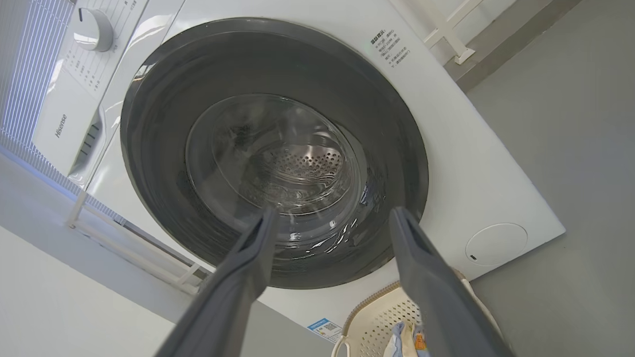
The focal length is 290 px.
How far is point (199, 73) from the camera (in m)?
0.36
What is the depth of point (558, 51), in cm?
82.5
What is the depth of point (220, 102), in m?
0.41
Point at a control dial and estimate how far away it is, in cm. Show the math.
Position in the image: (93, 29)
Edges: (71, 27), (113, 32)
Apparent span = √((113 - 71)² + (32 - 27)²) = 42 px
Physical span ≈ 5.2 cm
Distance = focal length · physical span / apparent span = 290 · 5.2 / 42 = 35.9 cm
